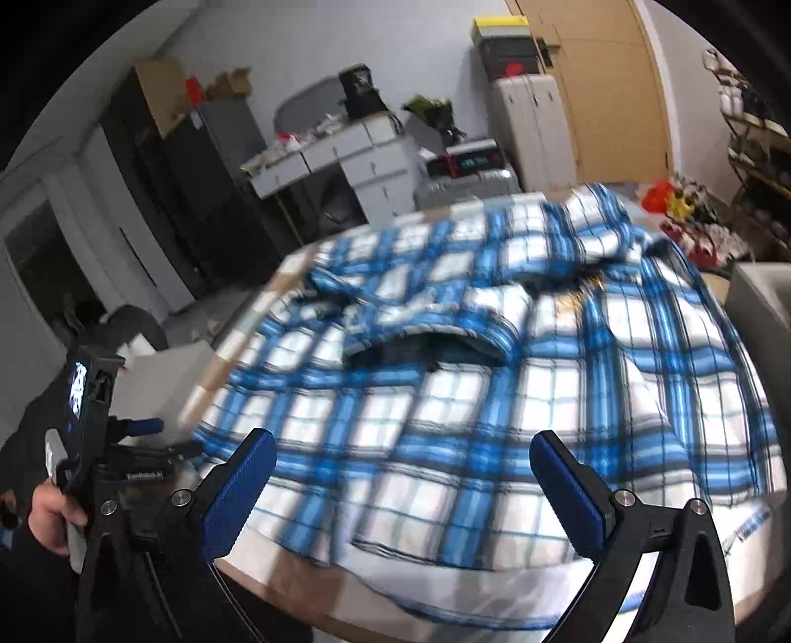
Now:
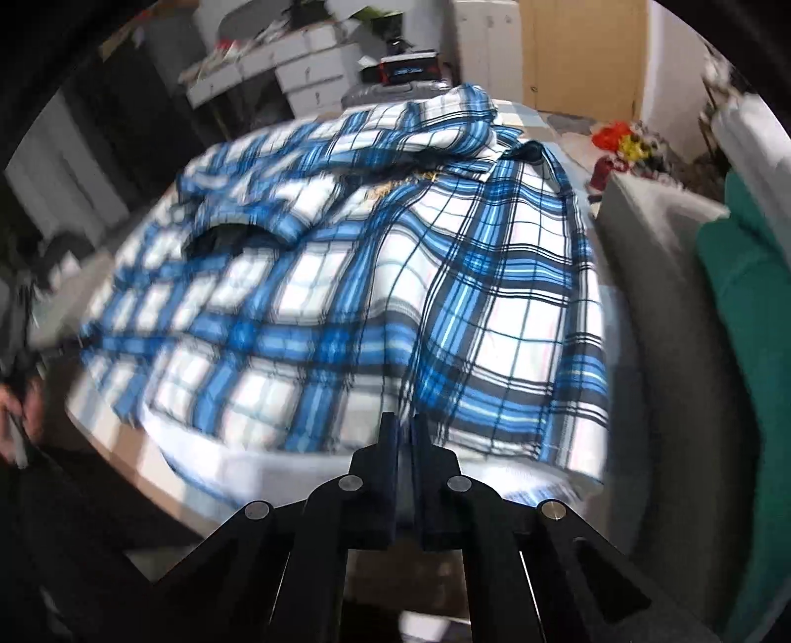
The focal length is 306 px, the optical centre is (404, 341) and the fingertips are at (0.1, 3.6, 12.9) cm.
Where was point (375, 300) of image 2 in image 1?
[639, 416]
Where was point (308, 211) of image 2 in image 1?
[515, 324]
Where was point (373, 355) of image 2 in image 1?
[649, 461]
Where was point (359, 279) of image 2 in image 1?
[606, 396]
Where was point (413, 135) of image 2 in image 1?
[583, 243]
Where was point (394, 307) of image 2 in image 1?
[662, 422]
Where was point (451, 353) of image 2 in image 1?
[691, 443]
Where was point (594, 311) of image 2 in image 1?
[757, 381]
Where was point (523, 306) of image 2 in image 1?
[717, 389]
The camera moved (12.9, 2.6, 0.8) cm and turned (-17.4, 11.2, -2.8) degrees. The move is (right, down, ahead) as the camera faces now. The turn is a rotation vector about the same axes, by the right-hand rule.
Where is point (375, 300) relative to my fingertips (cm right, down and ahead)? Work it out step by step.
Same point in image 1: (639, 416)
Lens distortion: too large to triangulate
Depth ≈ 17.1 cm
Right of the camera = (x - centre x) · depth / focal length = (375 - 404) · 17.1 / 306 = -1.6 cm
Down from the camera = (y - centre y) · depth / focal length = (300 - 341) · 17.1 / 306 = -2.3 cm
From the fingertips = (right, down, depth) - fingertips = (-1.6, -2.3, 17.1) - (0.1, 3.6, 12.9) = (-1.7, -5.9, 4.2) cm
If I closed now, would that point be between the fingertips? no
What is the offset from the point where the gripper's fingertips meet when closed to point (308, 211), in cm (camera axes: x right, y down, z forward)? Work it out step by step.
Same point in image 1: (515, 324)
Lens distortion: too large to triangulate
Depth ≈ 23.2 cm
Right of the camera ≈ -8.1 cm
Down from the camera ≈ -10.9 cm
From the fingertips = (right, down, depth) - fingertips = (-8.1, -10.9, 23.2) - (0.1, 3.6, 12.9) = (-8.2, -14.5, 10.3) cm
If I closed now, would that point be between the fingertips? no
